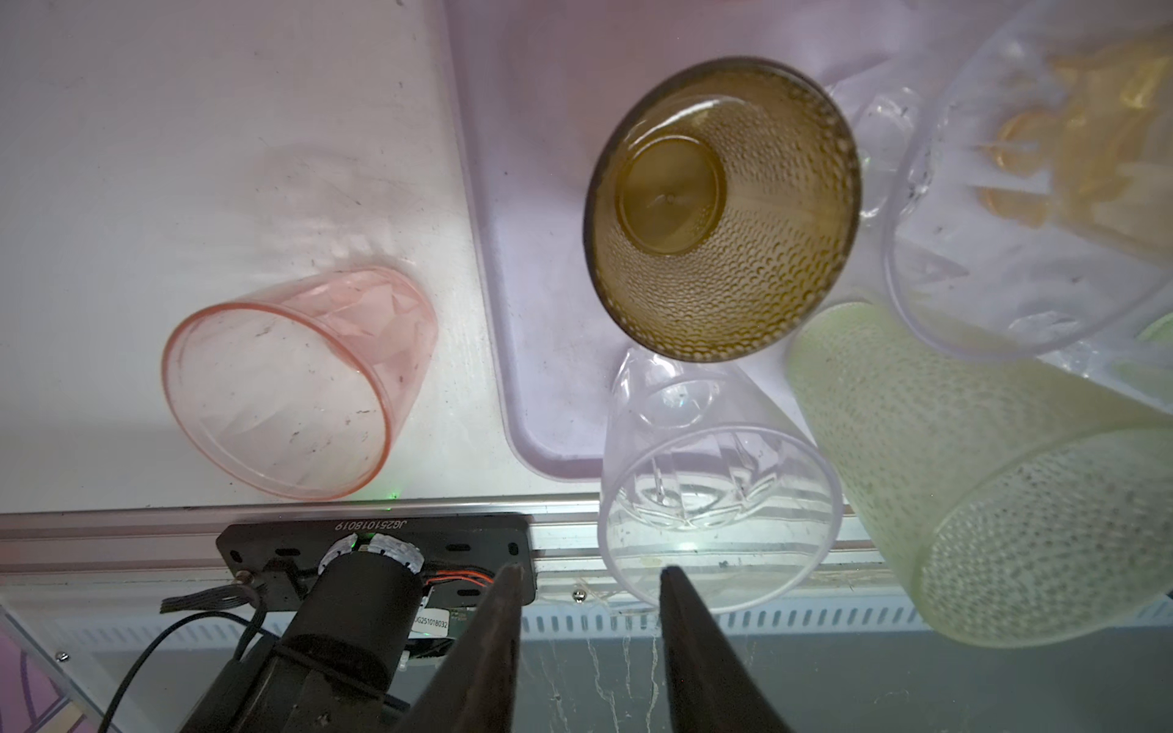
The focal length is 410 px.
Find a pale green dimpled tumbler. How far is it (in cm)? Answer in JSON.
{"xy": [1004, 469], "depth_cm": 9.9}
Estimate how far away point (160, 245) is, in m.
0.192
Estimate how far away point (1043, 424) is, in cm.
10.1
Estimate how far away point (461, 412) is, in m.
0.230
